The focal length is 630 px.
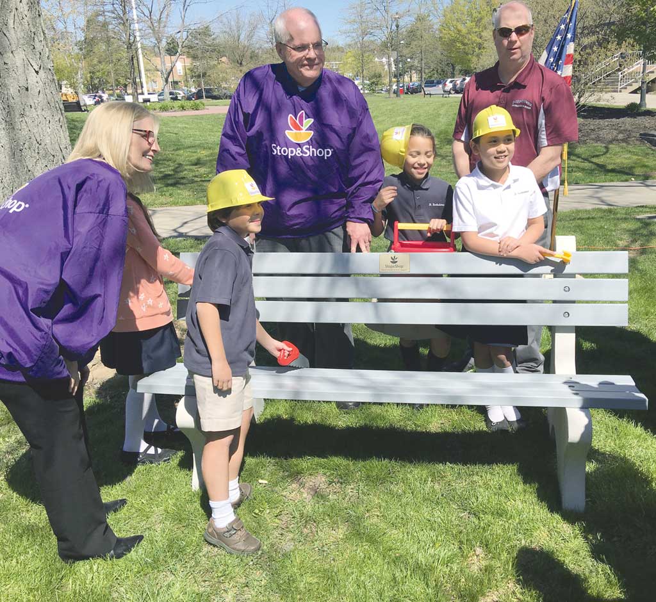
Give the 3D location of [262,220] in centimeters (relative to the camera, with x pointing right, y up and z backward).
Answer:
(-39, 48, -377)

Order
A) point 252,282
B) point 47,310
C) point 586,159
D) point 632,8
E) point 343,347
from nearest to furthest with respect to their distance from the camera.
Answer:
point 47,310 → point 252,282 → point 343,347 → point 586,159 → point 632,8

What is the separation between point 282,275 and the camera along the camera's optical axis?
3898 millimetres

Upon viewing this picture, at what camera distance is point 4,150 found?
4625 mm

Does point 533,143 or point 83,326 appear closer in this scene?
point 83,326

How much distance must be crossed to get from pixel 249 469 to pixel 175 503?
0.44 meters

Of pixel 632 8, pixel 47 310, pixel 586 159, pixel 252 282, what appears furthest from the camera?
pixel 632 8

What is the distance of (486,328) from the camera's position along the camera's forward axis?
138 inches

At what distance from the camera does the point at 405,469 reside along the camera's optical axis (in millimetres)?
3334

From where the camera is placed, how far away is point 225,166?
3.59m

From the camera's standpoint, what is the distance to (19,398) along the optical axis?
94.0 inches

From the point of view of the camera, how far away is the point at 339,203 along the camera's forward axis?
374 cm

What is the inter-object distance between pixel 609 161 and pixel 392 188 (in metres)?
12.0

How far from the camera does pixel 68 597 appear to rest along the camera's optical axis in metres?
2.56

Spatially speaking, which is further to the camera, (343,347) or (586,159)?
(586,159)

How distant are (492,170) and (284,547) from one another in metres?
2.11

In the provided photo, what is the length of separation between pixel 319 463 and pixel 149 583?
1.10 meters

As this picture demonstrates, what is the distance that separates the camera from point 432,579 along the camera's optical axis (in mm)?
2576

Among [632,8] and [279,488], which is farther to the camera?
[632,8]

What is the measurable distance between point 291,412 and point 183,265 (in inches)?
52.4

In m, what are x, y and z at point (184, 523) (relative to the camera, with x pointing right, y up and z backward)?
(-0.68, -1.06, -2.99)

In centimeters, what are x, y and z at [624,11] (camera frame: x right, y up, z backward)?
(888, 865, -1883)

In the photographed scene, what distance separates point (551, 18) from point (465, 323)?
707 inches
